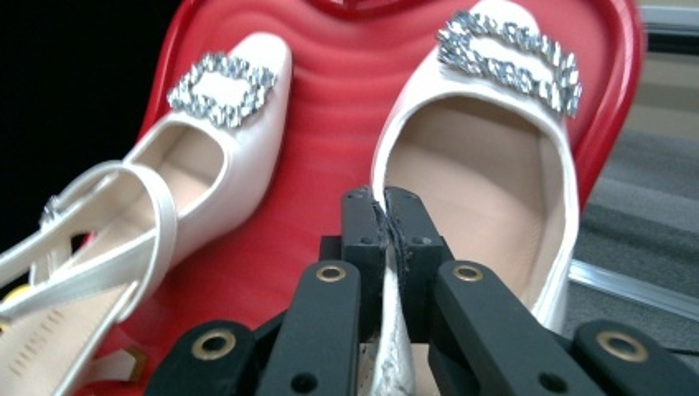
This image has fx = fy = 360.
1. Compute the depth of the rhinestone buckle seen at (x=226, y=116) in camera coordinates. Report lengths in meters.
approximately 0.176 meters
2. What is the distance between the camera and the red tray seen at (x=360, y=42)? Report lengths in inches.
approximately 8.1 inches
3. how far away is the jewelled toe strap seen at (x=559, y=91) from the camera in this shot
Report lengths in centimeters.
approximately 13.5 centimeters
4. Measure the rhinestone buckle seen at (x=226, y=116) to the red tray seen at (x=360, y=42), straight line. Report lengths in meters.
approximately 0.089 meters
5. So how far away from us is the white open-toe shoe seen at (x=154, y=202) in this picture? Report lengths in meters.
approximately 0.150 meters
